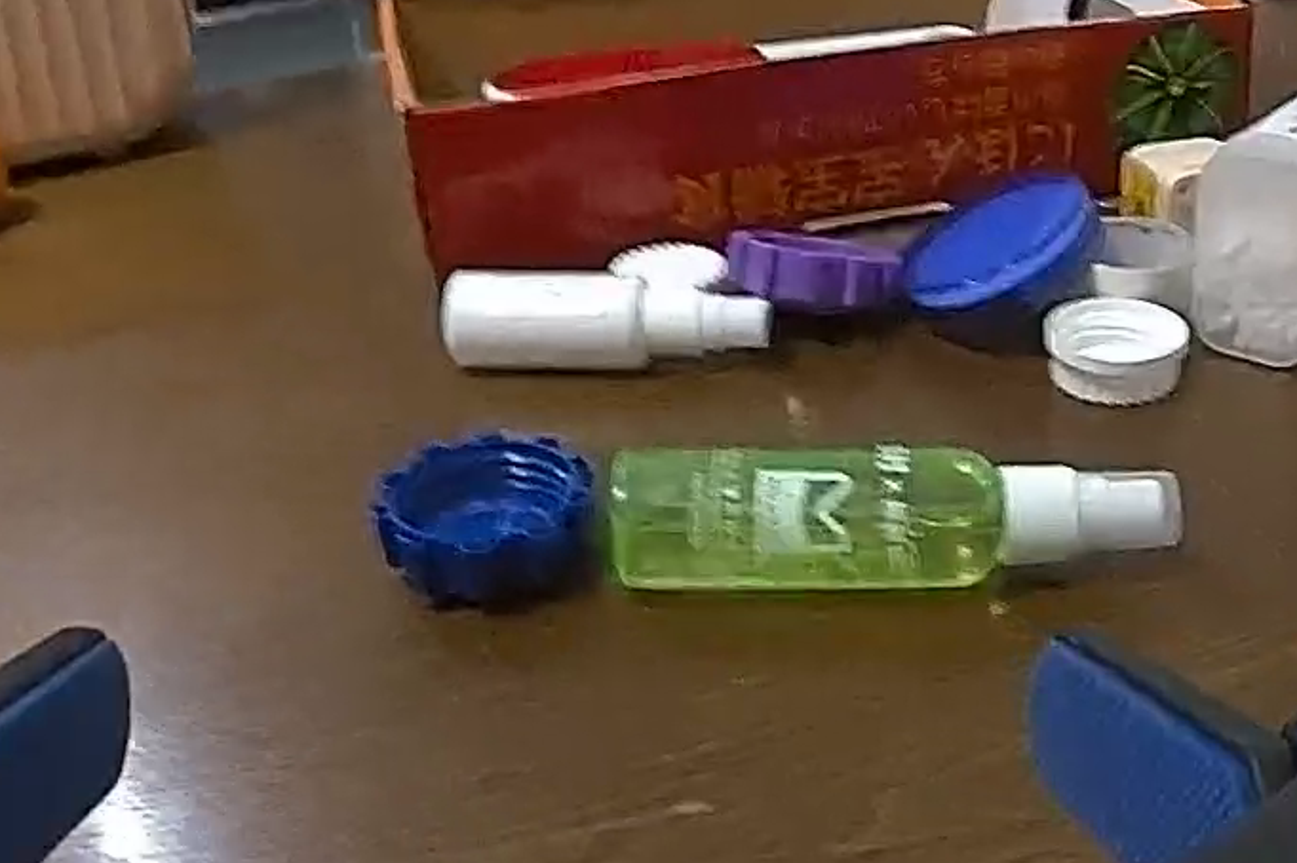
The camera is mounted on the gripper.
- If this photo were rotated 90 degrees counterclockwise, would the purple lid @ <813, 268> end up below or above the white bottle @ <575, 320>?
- Above.
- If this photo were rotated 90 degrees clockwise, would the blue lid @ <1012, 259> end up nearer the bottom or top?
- Bottom.
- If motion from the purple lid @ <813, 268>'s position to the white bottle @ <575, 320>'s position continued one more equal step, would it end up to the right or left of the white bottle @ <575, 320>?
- Left.
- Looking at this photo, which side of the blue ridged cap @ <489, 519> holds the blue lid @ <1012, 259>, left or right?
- Right.
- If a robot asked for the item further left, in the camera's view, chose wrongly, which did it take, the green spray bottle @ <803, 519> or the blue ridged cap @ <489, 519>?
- The green spray bottle.
